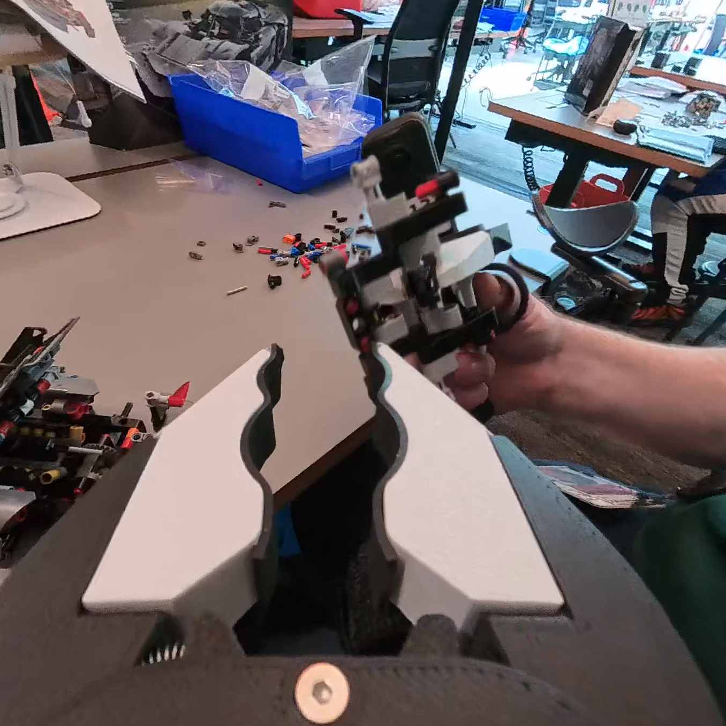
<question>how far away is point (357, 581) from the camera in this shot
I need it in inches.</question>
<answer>14.0 in</answer>
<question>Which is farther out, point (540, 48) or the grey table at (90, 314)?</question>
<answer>point (540, 48)</answer>
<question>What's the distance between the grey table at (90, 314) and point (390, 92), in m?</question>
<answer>2.550 m</answer>
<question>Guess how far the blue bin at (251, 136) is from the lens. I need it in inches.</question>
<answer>26.1 in</answer>
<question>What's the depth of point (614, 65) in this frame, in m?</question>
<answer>1.643 m</answer>
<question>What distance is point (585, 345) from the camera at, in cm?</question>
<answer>30.9 cm</answer>
